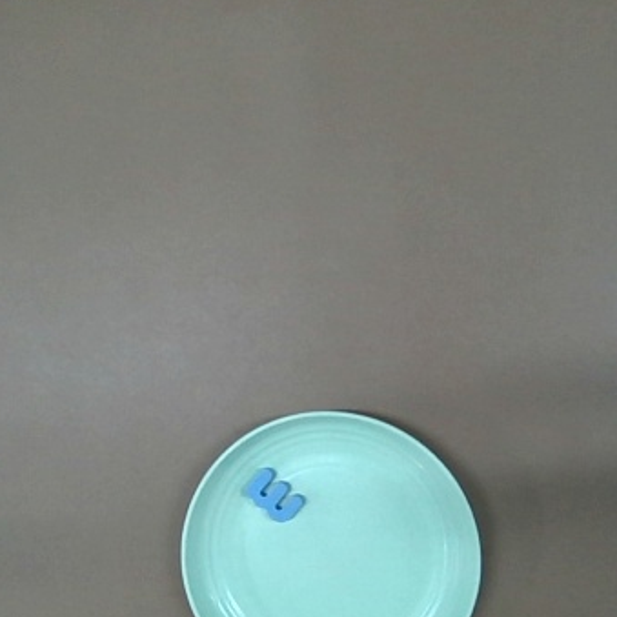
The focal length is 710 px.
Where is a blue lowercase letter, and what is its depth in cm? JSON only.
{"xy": [279, 494], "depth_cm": 49.1}
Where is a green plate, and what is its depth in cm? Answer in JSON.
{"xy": [352, 597], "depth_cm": 49.3}
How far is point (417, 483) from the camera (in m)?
0.48
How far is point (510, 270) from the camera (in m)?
0.48
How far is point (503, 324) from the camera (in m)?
0.48
